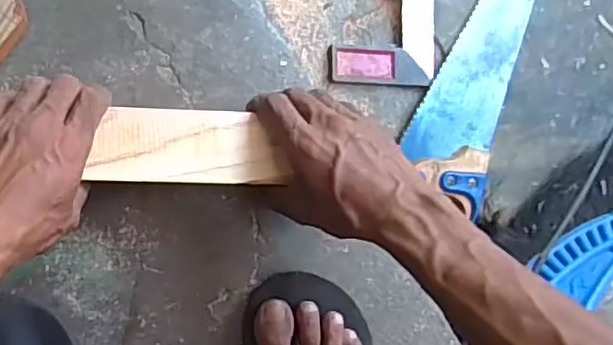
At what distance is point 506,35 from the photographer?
2.530 ft

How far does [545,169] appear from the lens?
0.793 meters

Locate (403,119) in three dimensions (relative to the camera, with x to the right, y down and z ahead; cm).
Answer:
(10.4, -6.0, 73.3)

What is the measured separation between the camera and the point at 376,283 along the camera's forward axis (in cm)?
58.4

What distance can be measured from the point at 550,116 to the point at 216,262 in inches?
18.64

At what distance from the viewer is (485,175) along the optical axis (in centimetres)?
74.4

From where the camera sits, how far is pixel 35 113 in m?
0.401

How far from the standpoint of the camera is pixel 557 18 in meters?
0.810

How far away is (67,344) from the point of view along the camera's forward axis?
0.488 m

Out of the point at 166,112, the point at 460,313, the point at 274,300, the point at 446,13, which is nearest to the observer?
the point at 460,313

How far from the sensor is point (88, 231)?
1.651 ft

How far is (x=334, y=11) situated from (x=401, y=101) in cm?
12.6

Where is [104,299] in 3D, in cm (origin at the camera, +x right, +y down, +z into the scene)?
(-17.0, 10.7, 50.8)

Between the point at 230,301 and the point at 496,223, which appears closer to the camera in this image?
the point at 230,301

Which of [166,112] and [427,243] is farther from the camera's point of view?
[166,112]

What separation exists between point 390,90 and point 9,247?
1.576 feet

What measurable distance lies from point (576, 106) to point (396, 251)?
0.482 metres

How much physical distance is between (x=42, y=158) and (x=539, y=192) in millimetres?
594

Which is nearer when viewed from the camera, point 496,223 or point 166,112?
point 166,112

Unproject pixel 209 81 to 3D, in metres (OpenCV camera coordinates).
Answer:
(-0.085, -0.078, 0.532)

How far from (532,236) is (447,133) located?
149 mm

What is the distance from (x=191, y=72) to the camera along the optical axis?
526 millimetres

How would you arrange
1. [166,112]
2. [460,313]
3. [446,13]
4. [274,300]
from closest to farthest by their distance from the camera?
1. [460,313]
2. [166,112]
3. [274,300]
4. [446,13]
